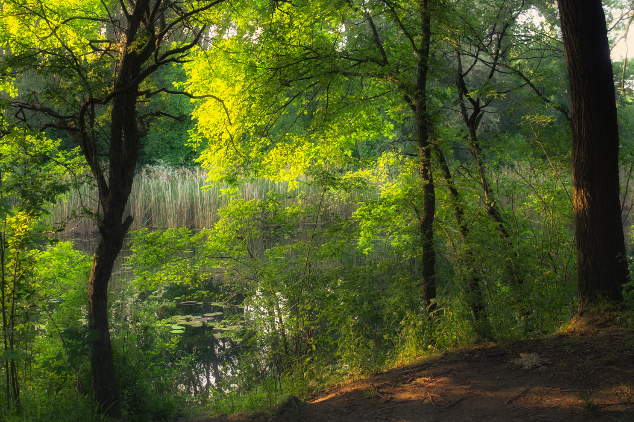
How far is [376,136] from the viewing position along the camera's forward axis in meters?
8.67

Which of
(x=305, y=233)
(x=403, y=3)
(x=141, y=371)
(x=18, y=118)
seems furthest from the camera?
(x=305, y=233)

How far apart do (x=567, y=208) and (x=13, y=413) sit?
20.8ft

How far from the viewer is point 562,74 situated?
16.9 m

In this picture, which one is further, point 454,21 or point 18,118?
point 454,21

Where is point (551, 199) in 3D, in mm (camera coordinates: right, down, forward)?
(3121, -151, 6934)

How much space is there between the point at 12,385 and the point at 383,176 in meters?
5.06

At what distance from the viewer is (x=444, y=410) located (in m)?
3.80

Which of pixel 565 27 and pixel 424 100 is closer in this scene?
pixel 565 27

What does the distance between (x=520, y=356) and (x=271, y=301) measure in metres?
3.59

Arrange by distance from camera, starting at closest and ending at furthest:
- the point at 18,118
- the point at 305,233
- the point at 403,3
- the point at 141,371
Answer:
1. the point at 18,118
2. the point at 403,3
3. the point at 141,371
4. the point at 305,233

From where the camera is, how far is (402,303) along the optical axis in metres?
6.69

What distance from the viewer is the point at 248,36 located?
746 cm

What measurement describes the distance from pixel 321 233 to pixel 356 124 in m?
1.74

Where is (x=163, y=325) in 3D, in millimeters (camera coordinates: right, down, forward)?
(-2123, 1592, 7830)

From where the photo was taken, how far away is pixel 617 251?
4903 millimetres

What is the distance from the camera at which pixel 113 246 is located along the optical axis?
490cm

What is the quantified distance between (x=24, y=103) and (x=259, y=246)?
817 centimetres

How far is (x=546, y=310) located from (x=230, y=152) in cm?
474

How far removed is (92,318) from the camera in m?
4.85

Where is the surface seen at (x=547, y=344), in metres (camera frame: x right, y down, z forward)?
(1.98, 1.14, 4.53)

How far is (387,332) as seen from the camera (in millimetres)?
6614

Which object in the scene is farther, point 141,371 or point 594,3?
point 141,371
